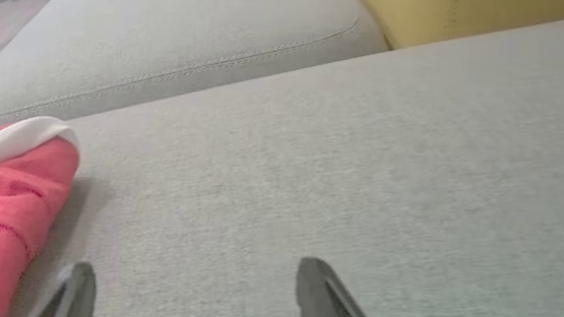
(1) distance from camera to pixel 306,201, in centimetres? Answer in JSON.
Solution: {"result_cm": 22.9}
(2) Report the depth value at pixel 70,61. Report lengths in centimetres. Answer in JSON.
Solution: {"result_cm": 60.0}
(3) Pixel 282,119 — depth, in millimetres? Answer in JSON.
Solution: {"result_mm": 309}
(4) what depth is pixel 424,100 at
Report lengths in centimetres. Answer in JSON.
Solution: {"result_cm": 30.3}
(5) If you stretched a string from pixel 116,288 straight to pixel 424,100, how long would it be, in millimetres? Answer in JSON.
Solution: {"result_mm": 199}
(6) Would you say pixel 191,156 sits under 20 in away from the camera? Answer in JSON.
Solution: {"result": true}
